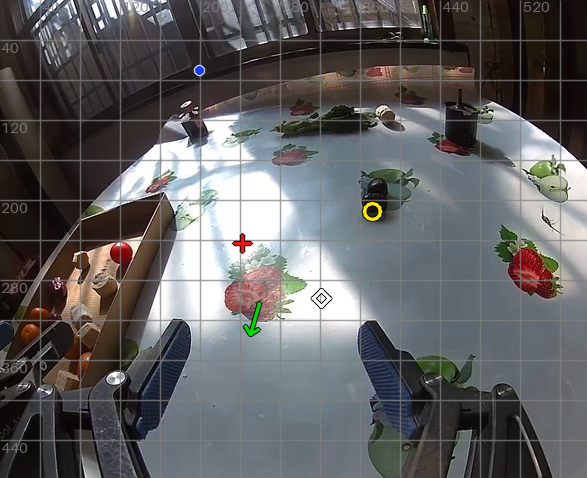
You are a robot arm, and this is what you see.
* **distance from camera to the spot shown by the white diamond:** 0.22 m
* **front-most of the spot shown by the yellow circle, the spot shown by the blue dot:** the spot shown by the yellow circle
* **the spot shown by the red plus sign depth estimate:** 0.29 m
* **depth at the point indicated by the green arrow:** 0.20 m
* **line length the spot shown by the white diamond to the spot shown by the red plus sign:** 0.11 m
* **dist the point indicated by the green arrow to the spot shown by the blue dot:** 1.52 m
